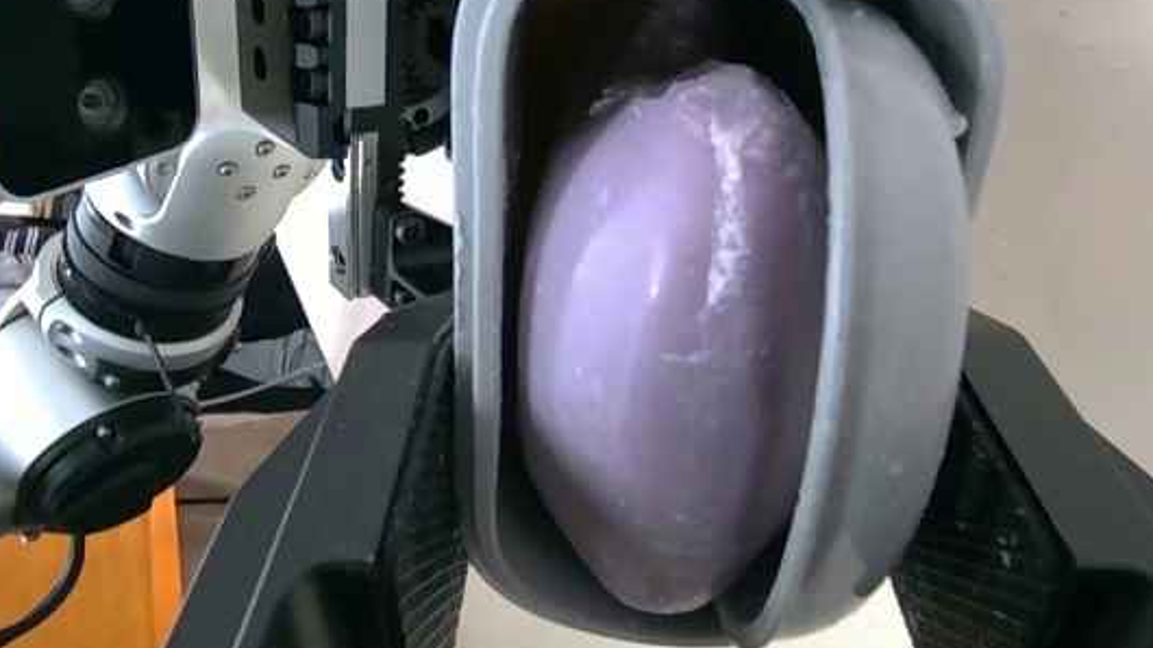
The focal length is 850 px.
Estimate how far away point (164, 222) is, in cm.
24.6
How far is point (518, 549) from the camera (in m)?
0.07
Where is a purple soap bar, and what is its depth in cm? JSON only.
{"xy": [671, 316], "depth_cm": 5.6}
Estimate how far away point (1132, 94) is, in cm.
13.5
